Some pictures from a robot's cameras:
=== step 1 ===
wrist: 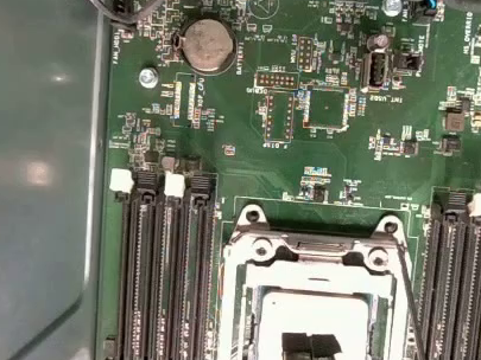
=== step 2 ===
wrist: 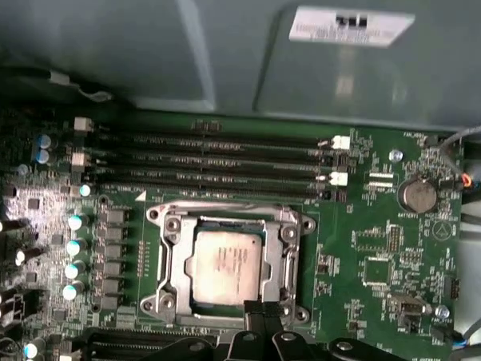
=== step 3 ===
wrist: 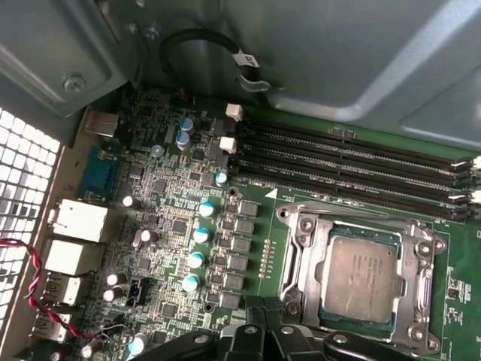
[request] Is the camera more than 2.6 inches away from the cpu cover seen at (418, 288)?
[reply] yes
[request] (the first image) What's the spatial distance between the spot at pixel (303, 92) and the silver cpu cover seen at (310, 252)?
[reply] Close to 2.5 inches.
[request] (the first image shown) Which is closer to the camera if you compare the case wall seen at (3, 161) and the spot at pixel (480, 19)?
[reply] the case wall seen at (3, 161)
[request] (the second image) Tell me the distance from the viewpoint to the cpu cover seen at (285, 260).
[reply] It's 7.4 inches away.
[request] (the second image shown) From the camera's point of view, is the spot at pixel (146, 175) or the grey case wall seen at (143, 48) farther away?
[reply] The farther one is the spot at pixel (146, 175).
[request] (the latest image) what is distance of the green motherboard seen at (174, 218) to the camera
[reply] Its depth is about 6.8 inches.
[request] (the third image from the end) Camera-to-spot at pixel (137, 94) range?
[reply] About 7.6 inches from the camera.
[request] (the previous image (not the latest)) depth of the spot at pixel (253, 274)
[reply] Depth: 7.3 inches.
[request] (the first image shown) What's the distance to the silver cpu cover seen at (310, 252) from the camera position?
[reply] 7.3 inches.
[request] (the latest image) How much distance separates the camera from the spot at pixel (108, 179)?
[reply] About 6.8 inches.
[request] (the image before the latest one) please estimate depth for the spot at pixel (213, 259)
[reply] Its depth is about 7.3 inches.
